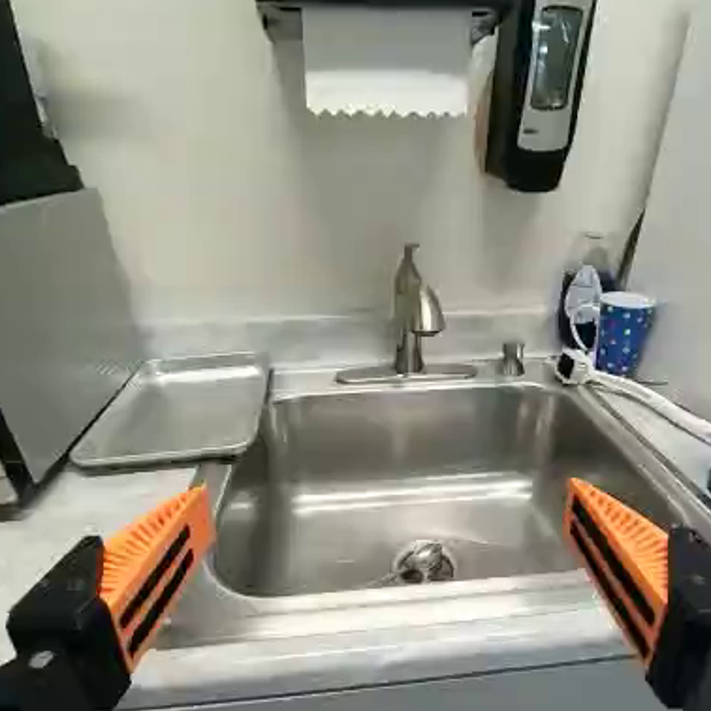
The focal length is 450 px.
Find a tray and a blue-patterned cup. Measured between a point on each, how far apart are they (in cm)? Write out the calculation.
Tray: pixel (192, 409), depth ≈ 71.4 cm
Blue-patterned cup: pixel (627, 315), depth ≈ 73.6 cm
Offset across the image ≈ 72.0 cm
Depth offset = 73.6 - 71.4 = 2.2 cm
Total distance = √(offset across the image² + depth offset²) = √(72.0² + 2.2²) = 72.0 cm
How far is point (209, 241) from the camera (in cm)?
78.0
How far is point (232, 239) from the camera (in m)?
0.784
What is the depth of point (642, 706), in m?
0.457
